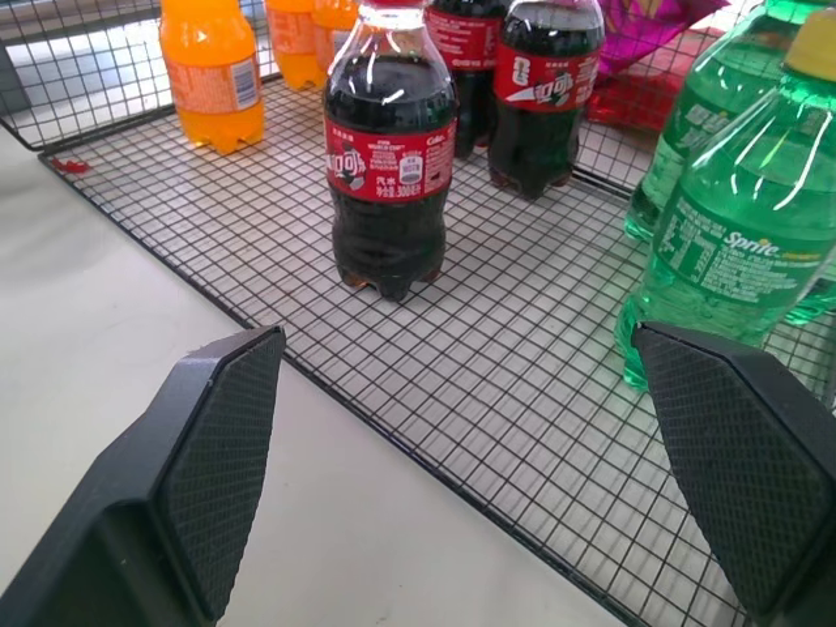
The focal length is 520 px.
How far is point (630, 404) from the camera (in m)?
0.252
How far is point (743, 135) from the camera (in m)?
0.177
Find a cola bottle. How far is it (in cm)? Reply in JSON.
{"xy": [553, 38], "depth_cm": 28.8}
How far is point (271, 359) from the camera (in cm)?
9.4
